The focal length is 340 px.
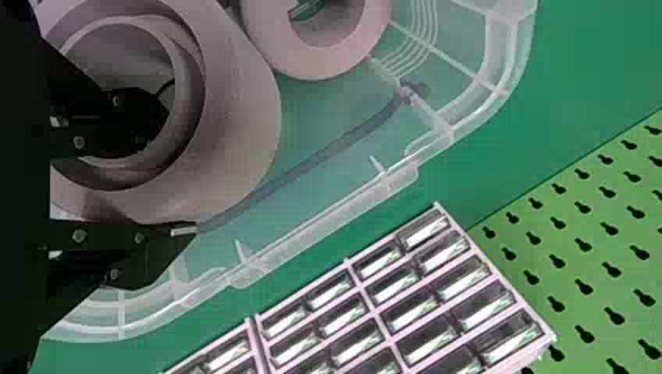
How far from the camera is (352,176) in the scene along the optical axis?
0.196 meters

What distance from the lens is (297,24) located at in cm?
22.7

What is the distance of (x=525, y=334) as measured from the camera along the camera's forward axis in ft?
1.227

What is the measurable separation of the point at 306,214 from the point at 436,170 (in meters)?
0.315

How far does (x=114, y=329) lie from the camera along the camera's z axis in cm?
18.2

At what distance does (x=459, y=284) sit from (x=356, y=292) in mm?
138

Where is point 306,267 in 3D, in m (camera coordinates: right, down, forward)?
(-0.037, 0.112, 0.489)

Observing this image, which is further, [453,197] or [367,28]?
[453,197]

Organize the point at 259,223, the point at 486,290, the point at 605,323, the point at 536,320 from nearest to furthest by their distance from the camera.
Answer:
the point at 259,223
the point at 536,320
the point at 486,290
the point at 605,323

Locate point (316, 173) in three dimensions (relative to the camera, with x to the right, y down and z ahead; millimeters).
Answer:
(-10, -10, 210)

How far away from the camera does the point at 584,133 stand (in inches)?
22.12

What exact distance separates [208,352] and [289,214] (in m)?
0.411

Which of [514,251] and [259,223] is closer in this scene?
[259,223]

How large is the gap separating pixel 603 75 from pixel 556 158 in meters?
0.152

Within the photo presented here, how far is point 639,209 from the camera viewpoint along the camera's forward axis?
1.775 feet

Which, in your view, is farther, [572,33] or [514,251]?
[514,251]

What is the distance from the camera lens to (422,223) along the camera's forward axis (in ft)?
1.609

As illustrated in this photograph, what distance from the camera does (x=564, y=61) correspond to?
419 millimetres

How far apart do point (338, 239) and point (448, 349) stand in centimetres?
19.4

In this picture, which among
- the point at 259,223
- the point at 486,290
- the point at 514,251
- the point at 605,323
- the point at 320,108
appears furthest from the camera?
the point at 514,251

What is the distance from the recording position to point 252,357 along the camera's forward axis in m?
0.475

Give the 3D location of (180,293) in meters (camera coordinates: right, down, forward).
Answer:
(-0.087, 0.060, 0.192)

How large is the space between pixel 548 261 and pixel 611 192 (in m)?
0.169
